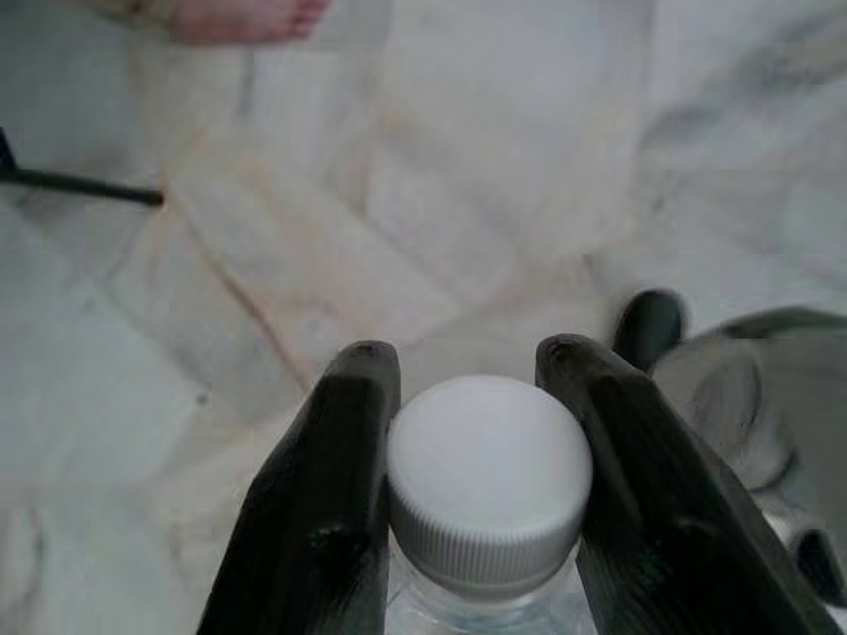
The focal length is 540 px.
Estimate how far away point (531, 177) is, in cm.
66.3
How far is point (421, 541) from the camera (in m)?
0.067
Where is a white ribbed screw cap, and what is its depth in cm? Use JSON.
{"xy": [487, 479], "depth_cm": 6.8}
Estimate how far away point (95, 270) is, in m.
0.830
